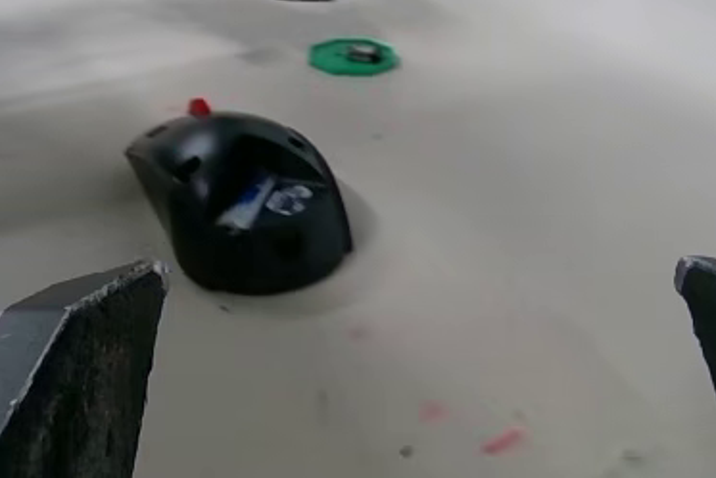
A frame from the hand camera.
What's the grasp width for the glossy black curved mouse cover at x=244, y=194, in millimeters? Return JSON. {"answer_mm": 59}
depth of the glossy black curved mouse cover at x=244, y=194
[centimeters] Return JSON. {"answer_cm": 24.5}
